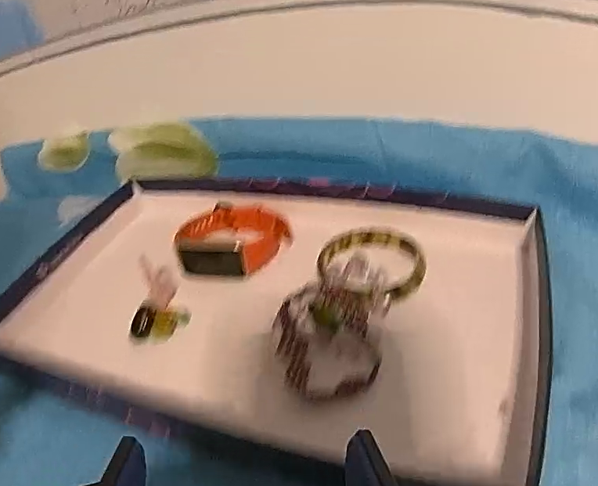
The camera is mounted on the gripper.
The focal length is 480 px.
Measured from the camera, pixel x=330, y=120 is 37.6 cm away.
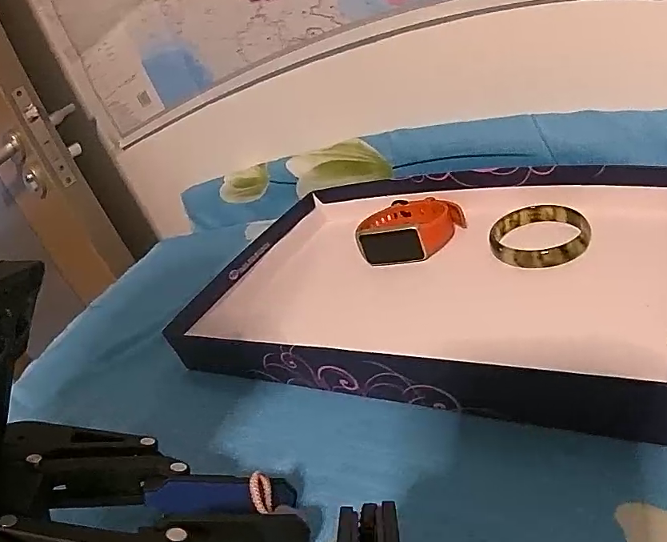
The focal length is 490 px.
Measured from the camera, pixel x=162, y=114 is 60.9 cm away.
